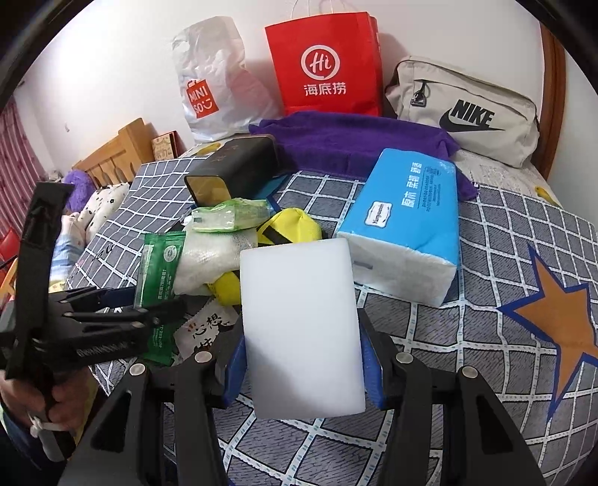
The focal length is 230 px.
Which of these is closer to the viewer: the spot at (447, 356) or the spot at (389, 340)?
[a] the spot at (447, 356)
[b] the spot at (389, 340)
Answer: b
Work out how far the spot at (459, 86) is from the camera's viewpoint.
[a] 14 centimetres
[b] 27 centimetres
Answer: b
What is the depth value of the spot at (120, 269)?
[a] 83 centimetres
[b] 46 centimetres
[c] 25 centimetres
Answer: c
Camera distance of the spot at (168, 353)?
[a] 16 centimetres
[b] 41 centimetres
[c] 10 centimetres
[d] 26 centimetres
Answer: a
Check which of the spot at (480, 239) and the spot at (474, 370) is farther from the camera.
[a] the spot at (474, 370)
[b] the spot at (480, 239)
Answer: b
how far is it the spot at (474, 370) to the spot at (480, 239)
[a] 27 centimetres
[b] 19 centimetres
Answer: b
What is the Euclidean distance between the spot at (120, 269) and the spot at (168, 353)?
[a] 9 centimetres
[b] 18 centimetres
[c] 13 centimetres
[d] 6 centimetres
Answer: b
